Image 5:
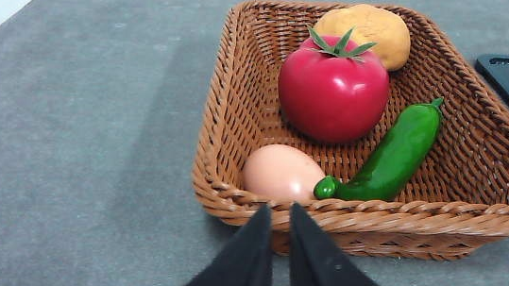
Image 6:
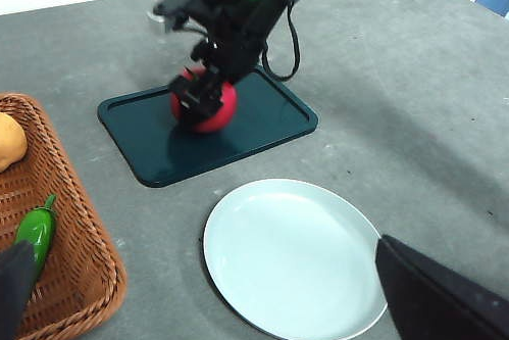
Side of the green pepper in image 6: left.
